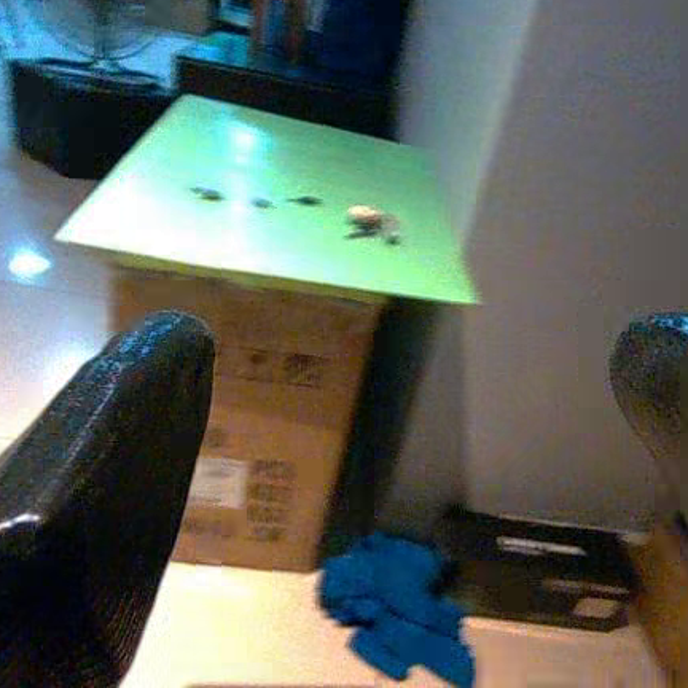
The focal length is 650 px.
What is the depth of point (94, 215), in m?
0.698
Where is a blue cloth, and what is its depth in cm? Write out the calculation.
Location: (397, 626)
Opposite edges: (350, 635), (451, 600)
Apparent span = √((451 - 350)² + (635 - 600)²) = 107 px
Real span ≈ 16.4 cm
Distance = focal length · real span / apparent span = 650 · 16.4 / 107 = 99.6 cm
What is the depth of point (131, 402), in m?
0.073
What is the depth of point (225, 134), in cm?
102.0
